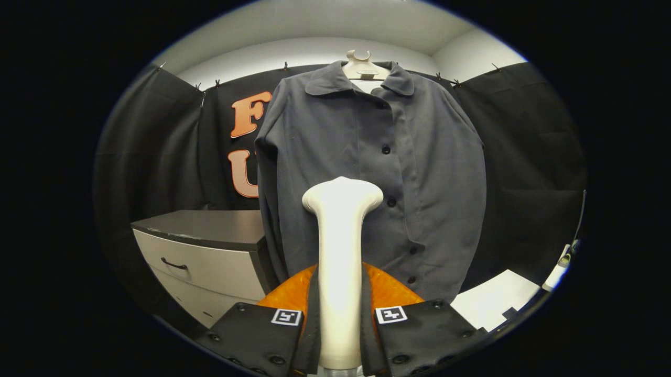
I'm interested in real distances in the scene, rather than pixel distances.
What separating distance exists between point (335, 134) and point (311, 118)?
6.1 centimetres

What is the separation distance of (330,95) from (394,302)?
0.36 m

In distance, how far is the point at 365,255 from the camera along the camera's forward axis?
261mm

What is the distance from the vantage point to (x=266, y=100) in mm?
893

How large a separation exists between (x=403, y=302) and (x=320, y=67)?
4.671 ft

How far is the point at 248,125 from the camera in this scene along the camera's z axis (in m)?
0.90

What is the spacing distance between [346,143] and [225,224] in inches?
13.91

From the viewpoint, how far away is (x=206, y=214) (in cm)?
43.2

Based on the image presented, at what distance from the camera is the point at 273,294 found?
0.281ft

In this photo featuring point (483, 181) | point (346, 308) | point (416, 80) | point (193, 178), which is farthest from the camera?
point (193, 178)

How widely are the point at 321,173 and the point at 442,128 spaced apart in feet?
0.88

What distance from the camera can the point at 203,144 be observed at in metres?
0.86

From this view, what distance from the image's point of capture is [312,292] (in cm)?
9.2

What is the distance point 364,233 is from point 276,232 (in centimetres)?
15.4

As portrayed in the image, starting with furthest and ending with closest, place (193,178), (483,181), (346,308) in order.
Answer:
(193,178) → (483,181) → (346,308)

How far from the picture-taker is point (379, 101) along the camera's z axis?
0.872ft

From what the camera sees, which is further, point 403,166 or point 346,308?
point 403,166

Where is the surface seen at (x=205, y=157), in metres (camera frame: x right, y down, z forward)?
(-0.903, -0.291, 0.880)

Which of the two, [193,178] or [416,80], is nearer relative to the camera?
[416,80]

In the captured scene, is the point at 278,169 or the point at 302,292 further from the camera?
the point at 278,169

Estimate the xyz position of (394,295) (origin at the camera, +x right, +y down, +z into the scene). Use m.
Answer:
(0.034, 0.071, 0.085)

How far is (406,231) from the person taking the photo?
0.27 m

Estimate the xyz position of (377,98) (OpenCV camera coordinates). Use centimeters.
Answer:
(7.1, -20.3, 26.3)
